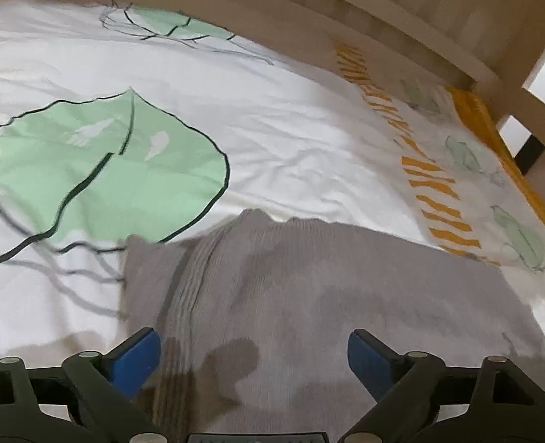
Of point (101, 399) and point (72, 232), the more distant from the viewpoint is point (72, 232).
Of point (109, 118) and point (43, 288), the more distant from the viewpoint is point (109, 118).
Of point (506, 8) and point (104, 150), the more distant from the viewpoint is point (506, 8).
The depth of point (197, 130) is 38.4 cm.
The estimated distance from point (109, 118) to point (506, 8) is 131.3 cm.
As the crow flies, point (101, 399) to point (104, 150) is 27.9 cm.
